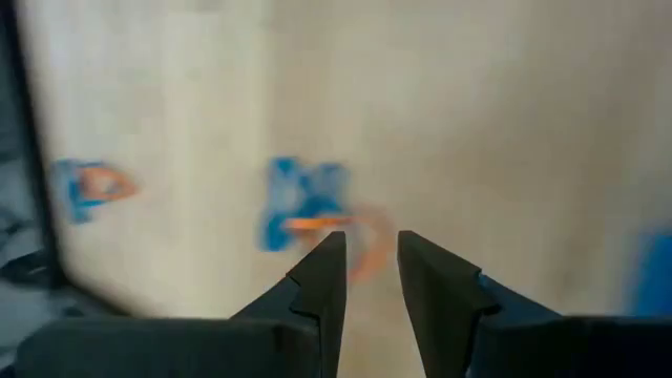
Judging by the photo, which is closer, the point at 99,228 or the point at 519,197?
the point at 519,197

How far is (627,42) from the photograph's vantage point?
140 millimetres

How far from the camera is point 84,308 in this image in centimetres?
38.3

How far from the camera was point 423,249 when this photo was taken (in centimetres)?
9.1

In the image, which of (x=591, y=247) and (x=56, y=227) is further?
(x=56, y=227)

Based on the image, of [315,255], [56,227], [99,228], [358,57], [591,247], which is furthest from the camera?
[56,227]

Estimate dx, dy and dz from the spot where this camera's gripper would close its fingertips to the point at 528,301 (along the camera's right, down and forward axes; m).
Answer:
(0.026, 0.002, -0.046)

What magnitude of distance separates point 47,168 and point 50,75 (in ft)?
0.356

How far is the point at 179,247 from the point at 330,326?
0.276 m

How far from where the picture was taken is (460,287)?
0.225 feet

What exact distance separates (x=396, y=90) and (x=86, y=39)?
286 millimetres

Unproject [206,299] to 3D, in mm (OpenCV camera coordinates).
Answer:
(-120, 98, 307)

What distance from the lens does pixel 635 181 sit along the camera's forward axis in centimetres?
15.0

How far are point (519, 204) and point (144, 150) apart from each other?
0.962 feet

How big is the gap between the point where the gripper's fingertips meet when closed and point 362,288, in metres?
0.127

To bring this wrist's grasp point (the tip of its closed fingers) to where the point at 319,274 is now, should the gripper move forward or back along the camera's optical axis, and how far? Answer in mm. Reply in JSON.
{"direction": "back", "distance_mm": 35}

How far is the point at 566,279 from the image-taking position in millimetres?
172

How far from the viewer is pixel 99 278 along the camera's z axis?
0.386 m

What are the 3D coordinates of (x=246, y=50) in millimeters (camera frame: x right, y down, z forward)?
(-62, -94, 225)

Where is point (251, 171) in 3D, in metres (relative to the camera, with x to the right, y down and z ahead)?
(-0.064, -0.015, 0.248)

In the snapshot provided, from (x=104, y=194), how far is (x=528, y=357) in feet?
1.294

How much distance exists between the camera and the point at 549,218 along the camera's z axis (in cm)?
16.9

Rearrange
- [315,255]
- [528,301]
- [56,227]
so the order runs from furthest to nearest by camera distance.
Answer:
[56,227] → [315,255] → [528,301]

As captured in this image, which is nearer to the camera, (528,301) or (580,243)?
(528,301)

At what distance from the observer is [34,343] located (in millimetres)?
36

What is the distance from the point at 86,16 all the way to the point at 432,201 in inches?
12.79

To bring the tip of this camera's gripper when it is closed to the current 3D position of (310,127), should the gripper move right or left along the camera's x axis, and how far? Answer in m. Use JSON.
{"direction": "left", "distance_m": 0.028}
